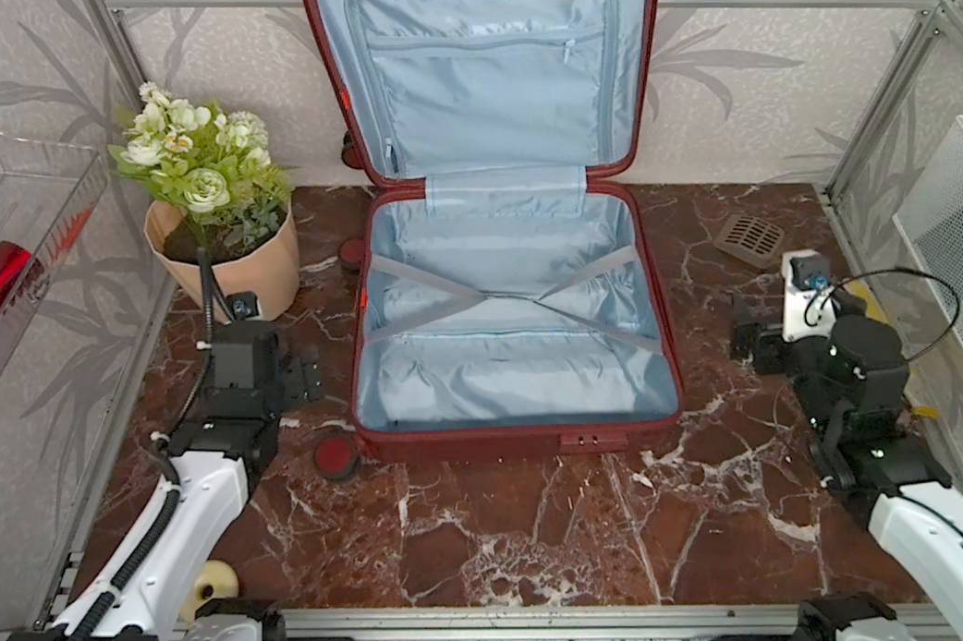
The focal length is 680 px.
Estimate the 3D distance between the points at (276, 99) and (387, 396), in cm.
52.7
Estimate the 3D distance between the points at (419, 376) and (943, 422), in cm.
77.0
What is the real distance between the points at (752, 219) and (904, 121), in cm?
27.4
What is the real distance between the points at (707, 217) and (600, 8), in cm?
50.2
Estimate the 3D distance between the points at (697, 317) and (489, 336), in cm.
32.9
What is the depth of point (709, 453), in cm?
92.7
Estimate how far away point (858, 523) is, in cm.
58.8
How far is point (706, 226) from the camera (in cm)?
117.8
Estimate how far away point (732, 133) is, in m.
1.19
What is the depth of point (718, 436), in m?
0.94
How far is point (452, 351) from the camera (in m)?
1.03
